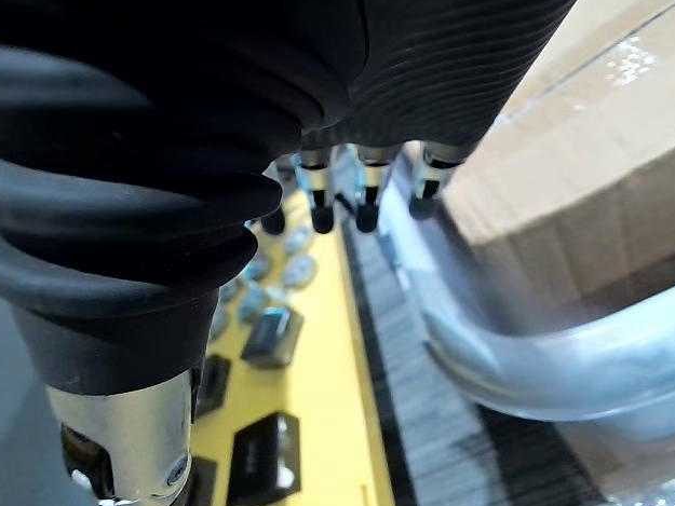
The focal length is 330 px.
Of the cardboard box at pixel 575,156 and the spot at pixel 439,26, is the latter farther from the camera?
No

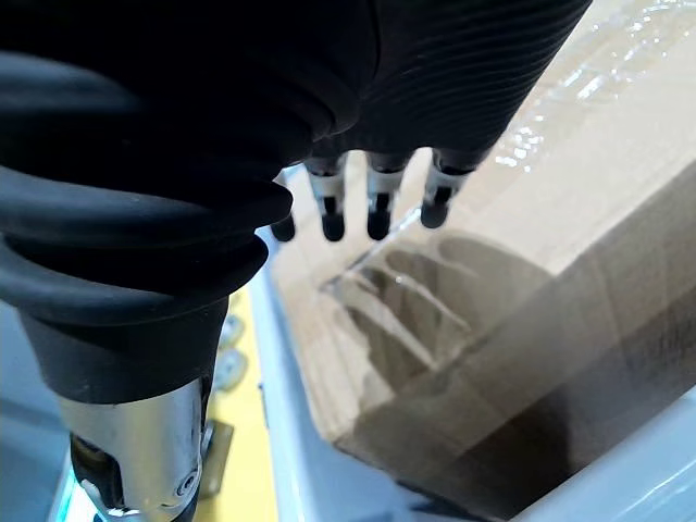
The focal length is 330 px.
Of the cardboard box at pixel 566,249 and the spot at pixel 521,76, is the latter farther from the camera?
No

